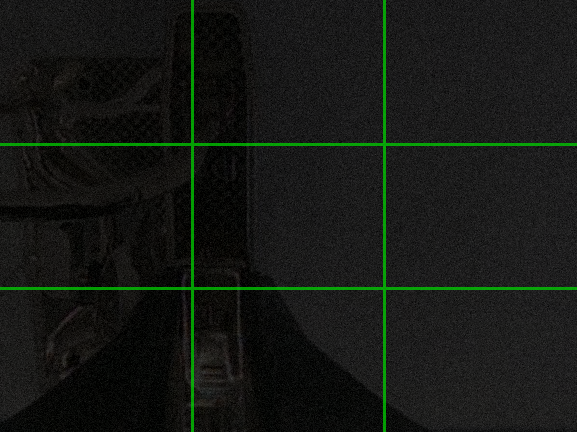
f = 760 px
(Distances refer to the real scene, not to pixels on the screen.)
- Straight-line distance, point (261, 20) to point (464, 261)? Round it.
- Taking depth into account, point (261, 20) and point (464, 261) are 0.07 metres apart.
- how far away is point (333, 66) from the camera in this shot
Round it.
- The camera is separated from point (333, 66) by 0.15 metres.
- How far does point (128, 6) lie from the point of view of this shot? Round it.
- Looking through the camera, point (128, 6) is about 0.15 metres away.
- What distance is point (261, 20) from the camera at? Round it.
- The distance between the lens and point (261, 20) is 0.15 metres.
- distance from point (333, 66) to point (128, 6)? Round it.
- A straight line from point (333, 66) to point (128, 6) would be 0.04 metres long.
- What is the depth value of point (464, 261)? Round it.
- The camera sees point (464, 261) at a depth of 0.17 metres.
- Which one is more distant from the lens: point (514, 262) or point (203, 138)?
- Out of point (514, 262) and point (203, 138), the one further from the camera is point (514, 262).
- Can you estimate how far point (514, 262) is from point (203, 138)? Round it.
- Point (203, 138) and point (514, 262) are 0.08 metres apart.
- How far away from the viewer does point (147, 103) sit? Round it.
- In this image, the depth of point (147, 103) is roughly 0.15 metres.
